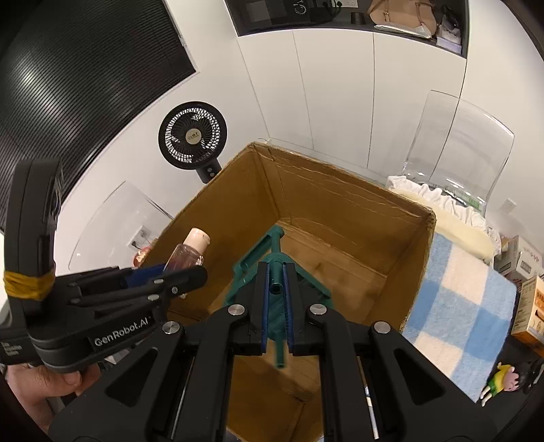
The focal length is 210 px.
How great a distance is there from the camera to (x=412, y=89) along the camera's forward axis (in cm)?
66.4

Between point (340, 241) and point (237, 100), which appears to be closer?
point (340, 241)

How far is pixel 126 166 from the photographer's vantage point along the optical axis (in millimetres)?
908

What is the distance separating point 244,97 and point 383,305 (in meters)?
1.466

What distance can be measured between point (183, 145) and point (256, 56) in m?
0.908

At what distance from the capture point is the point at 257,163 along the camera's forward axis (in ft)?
1.083

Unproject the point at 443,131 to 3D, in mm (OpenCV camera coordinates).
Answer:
(818, -402, 689)

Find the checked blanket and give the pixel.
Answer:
(459, 306)

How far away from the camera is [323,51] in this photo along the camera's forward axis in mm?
793

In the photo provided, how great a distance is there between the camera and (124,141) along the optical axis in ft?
2.729

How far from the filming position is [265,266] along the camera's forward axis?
0.115m

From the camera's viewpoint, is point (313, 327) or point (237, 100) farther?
point (237, 100)

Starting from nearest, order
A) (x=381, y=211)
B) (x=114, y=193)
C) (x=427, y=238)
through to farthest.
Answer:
(x=427, y=238) < (x=381, y=211) < (x=114, y=193)

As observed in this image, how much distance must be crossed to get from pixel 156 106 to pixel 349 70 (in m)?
1.013

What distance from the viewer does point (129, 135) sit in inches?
33.18

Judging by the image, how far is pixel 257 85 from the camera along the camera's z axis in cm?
125.8

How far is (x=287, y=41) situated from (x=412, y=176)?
94.3 cm

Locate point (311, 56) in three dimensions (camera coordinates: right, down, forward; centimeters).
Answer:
(20.5, -83.3, 85.5)
